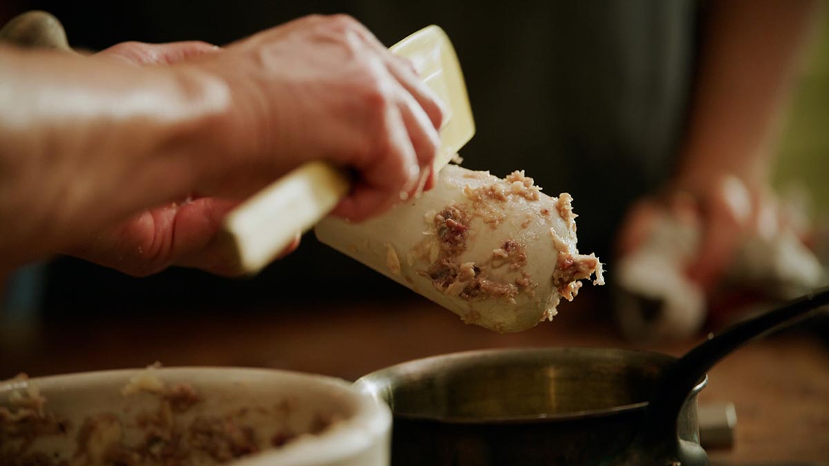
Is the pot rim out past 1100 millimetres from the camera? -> No
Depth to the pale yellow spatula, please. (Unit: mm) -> 687 millimetres
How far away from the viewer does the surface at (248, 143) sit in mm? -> 660 millimetres
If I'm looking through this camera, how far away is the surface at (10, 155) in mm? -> 580 millimetres
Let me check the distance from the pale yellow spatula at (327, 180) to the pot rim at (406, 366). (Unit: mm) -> 170 millimetres
